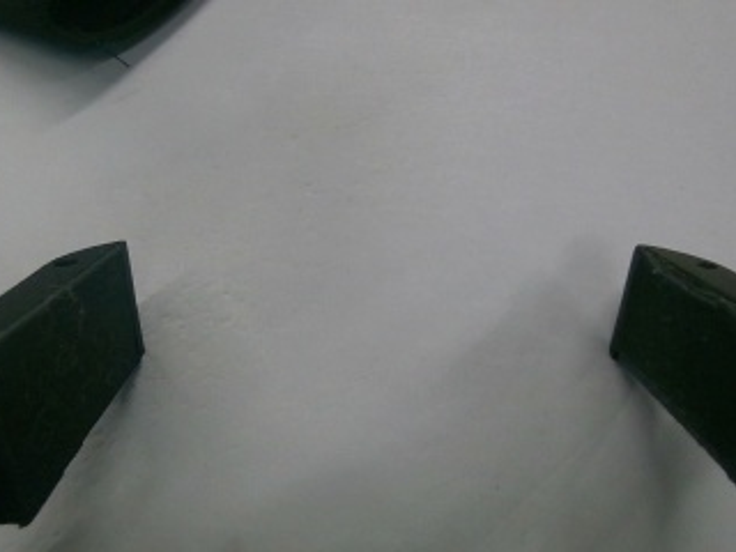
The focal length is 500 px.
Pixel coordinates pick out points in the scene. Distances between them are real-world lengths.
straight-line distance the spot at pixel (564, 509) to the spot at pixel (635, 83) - 106 millimeters.
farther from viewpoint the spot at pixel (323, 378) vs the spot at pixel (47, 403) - The spot at pixel (323, 378).
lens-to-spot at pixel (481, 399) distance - 96 millimeters.
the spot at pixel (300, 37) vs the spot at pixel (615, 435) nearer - The spot at pixel (615, 435).
